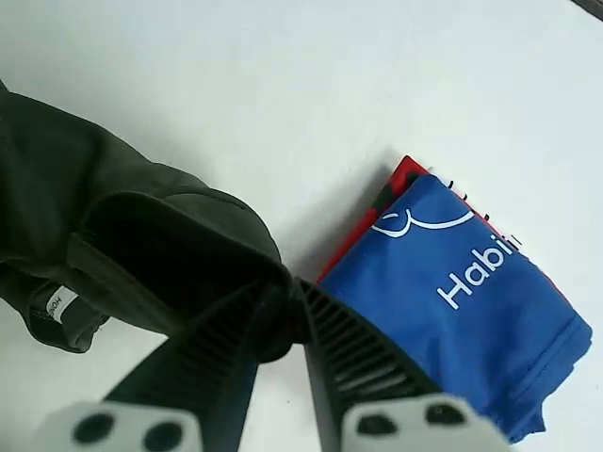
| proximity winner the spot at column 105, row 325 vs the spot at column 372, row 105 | the spot at column 105, row 325 |
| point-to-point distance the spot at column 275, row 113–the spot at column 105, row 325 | 18 cm |
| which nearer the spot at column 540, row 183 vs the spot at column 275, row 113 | the spot at column 275, row 113 |
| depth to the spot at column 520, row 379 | 27 cm |
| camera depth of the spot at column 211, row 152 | 29 cm |
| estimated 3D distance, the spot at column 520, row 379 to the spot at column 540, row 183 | 17 cm |
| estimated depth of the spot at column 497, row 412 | 27 cm |
